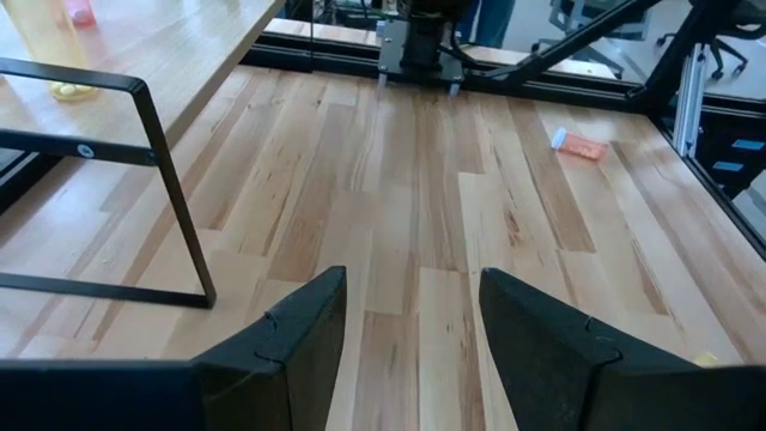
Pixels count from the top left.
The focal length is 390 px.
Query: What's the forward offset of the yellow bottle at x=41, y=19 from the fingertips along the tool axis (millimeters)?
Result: About 110 mm along the axis.
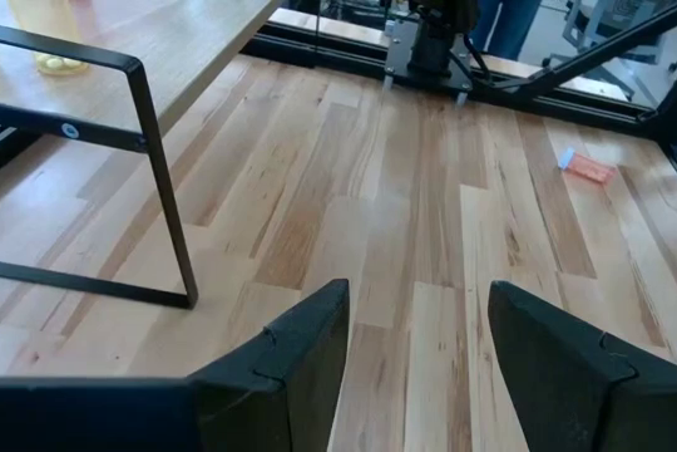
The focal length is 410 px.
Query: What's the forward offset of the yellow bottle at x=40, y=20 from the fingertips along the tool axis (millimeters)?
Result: About 126 mm along the axis.
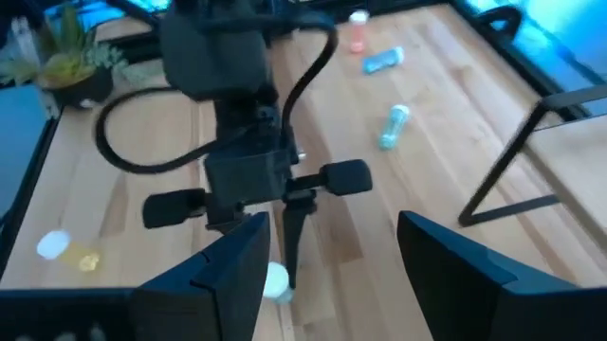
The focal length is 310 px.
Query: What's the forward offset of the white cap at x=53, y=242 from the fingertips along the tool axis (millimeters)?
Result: About 158 mm along the axis.
